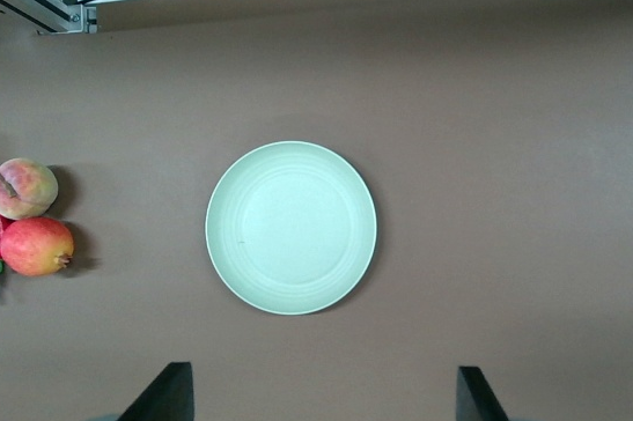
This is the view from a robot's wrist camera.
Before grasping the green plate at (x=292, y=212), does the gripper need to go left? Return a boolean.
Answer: True
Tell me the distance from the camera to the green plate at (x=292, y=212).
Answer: 0.603 m.
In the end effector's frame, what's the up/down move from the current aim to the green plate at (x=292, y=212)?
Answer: Up: 0.007 m.
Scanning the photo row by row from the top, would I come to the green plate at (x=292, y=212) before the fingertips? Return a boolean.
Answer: True.
